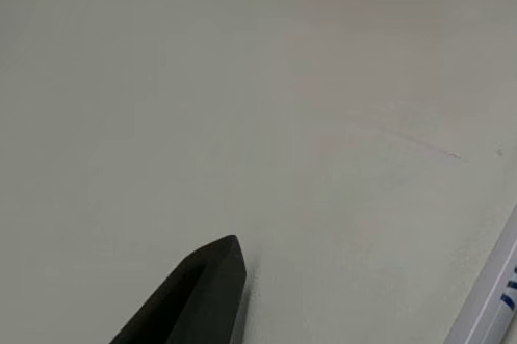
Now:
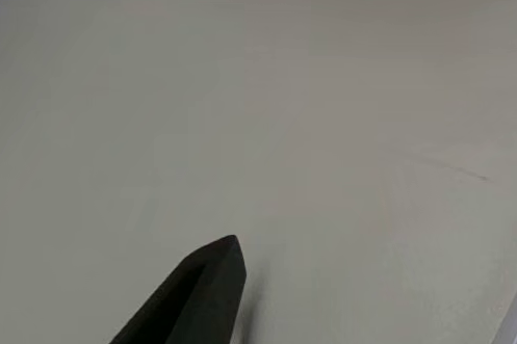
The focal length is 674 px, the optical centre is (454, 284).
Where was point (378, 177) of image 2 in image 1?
[347, 151]
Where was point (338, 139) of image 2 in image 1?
[308, 112]
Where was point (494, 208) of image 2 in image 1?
[463, 185]
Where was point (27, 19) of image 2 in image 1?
out of view
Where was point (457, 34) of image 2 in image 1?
[431, 10]
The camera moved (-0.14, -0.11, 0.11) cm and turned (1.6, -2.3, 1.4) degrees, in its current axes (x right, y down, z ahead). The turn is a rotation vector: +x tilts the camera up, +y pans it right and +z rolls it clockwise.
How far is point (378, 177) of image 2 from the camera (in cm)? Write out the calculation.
Same point in image 1: (347, 151)
Lens distortion: small
With the camera's turn undone = (347, 151) rotated by (-1.6, 2.3, -1.4) degrees = (372, 173)
Disparity in x = 372 − 378 = -6 px, too small to triangulate
Estimated depth ≈ 14.9 cm
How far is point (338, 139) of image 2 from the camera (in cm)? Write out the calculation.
Same point in image 1: (308, 112)
Lens distortion: small
With the camera's turn undone = (308, 112) rotated by (-1.6, 2.3, -1.4) degrees = (333, 136)
Disparity in x = 333 − 338 = -5 px, too small to triangulate
Estimated depth ≈ 15.5 cm
